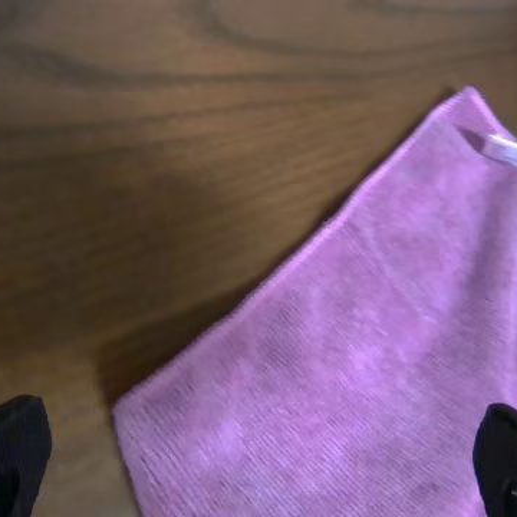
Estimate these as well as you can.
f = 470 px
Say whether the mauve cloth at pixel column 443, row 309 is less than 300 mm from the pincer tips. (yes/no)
yes
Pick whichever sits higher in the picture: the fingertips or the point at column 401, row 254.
the point at column 401, row 254
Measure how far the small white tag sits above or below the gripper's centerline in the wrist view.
up by 14 mm
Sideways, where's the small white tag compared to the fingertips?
right by 136 mm
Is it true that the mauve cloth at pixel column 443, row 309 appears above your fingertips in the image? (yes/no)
yes
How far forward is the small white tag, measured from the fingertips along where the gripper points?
roughly 188 mm
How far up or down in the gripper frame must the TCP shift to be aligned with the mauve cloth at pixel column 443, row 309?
down by 46 mm
